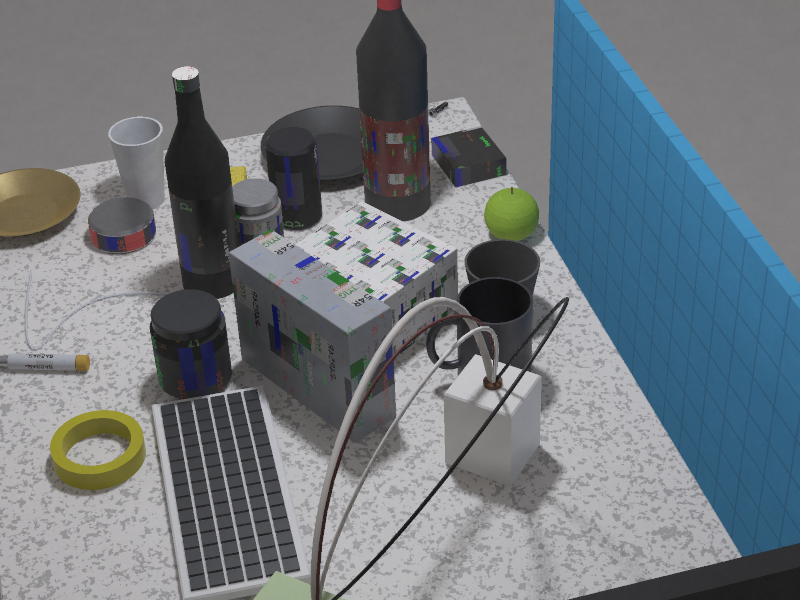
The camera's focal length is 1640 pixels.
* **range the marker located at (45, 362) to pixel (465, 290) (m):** 0.50
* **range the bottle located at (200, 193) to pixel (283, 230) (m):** 0.17
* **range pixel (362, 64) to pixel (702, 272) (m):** 0.49
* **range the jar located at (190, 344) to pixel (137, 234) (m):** 0.32
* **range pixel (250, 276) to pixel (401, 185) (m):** 0.35
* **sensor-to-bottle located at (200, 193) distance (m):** 1.93
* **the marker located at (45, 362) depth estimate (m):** 1.92
